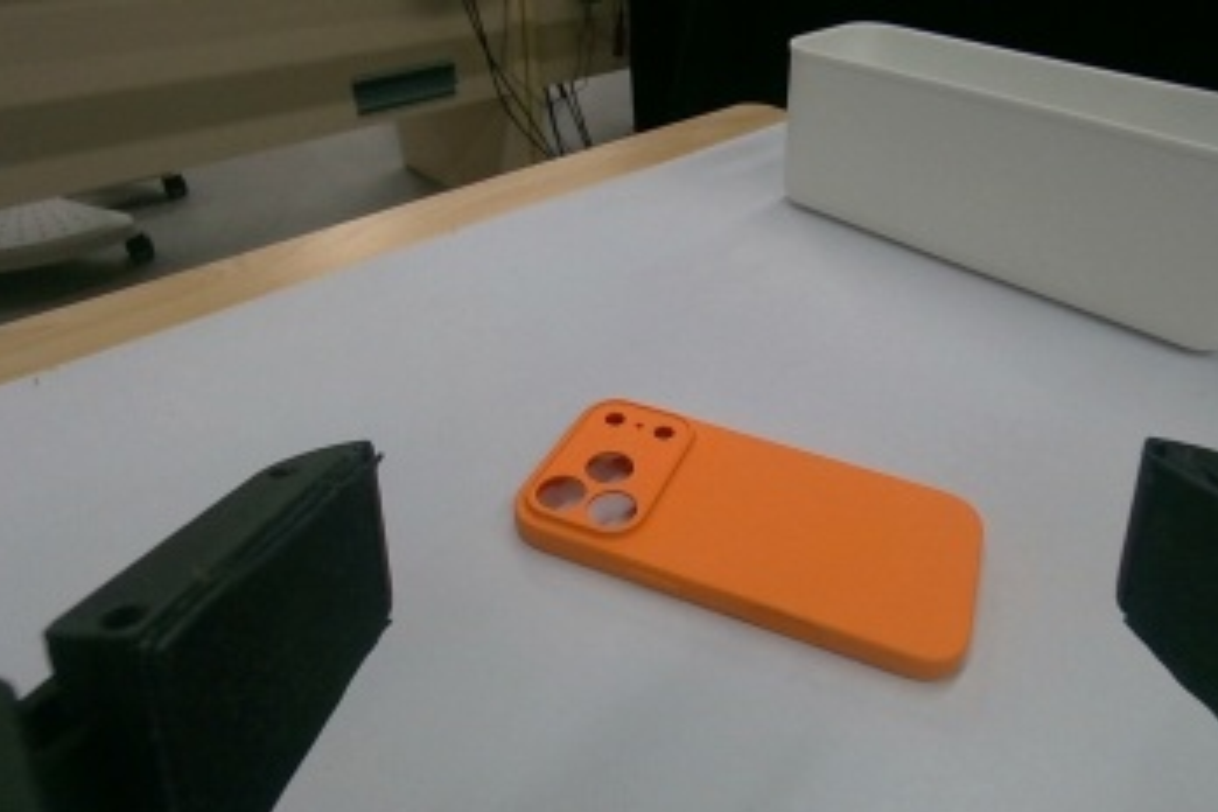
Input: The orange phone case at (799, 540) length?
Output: 5.9 in
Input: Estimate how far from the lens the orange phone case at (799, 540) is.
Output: 9.8 in
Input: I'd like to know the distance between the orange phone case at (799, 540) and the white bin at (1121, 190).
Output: 9.5 in
